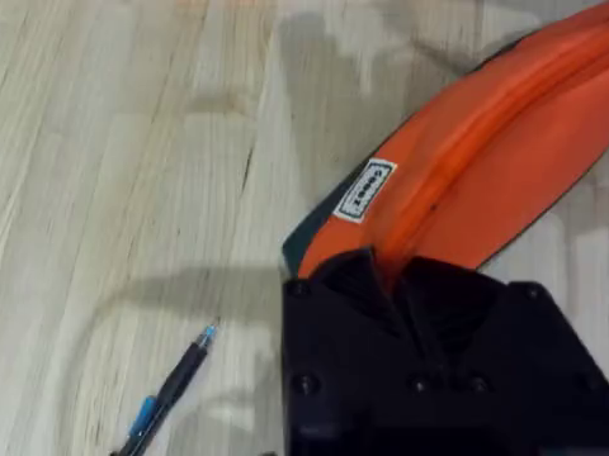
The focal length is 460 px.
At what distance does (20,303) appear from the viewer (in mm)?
263

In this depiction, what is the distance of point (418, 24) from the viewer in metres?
0.32

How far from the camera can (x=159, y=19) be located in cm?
31.1

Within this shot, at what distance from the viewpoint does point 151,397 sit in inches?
9.92

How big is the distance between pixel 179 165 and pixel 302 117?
8.4 cm

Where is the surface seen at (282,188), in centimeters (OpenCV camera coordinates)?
(-1.4, -2.5, 28.6)

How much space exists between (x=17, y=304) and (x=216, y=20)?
22.2cm

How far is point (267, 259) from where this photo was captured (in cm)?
27.5

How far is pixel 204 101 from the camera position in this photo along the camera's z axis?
0.30m

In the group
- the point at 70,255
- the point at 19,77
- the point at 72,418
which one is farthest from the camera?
the point at 19,77

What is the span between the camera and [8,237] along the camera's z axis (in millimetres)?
272

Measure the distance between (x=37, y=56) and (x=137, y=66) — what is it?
0.227 ft

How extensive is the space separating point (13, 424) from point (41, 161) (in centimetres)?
15.7

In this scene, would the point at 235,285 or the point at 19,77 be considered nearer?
the point at 235,285

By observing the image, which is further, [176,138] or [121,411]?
[176,138]

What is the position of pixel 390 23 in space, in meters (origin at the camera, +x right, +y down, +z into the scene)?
(0.057, -0.137, 0.315)

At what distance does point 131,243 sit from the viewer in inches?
10.80

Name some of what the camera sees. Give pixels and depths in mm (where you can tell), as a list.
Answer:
- slim dark pen (166, 393): 250 mm
- small white sewn label (366, 191)
